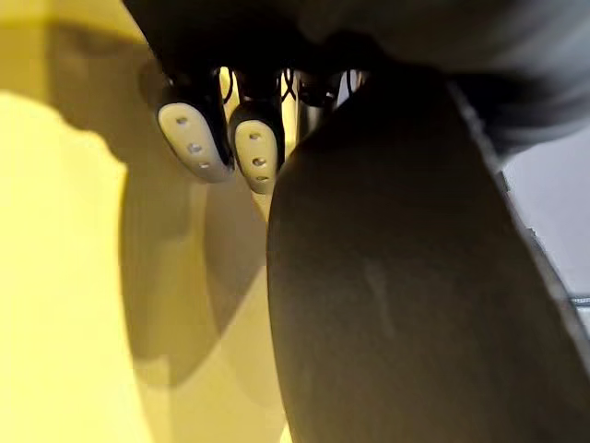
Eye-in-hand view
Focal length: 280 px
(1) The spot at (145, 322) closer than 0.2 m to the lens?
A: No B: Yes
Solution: B
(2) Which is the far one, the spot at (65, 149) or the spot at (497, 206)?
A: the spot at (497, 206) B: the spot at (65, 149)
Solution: B
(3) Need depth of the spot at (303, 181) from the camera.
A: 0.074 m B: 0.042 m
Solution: A
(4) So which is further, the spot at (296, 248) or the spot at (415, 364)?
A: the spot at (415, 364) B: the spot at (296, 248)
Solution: B
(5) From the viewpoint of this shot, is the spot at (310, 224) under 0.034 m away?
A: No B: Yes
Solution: A
